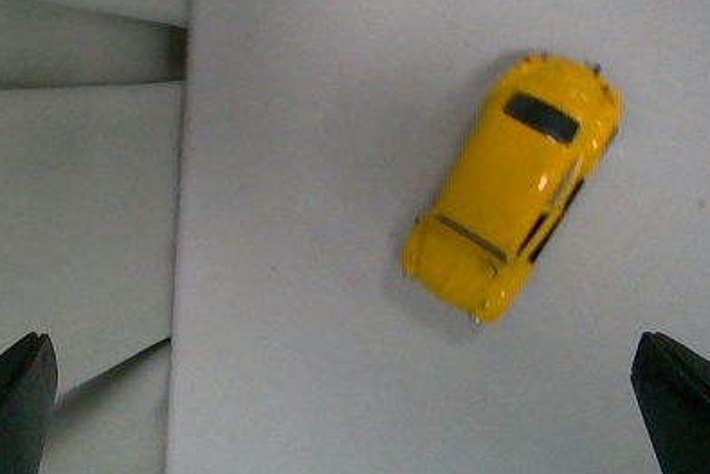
Operator: If the hand keeps moving straight where it points, how far until the fingertips are level with the toy seen at (543, 132)?
[a] 5.7in
[b] 10.6in
Robot: a
Operator: Horizontally speaking, is the toy seen at (543, 132) right of the tool tip?
[a] Yes
[b] No
Robot: a
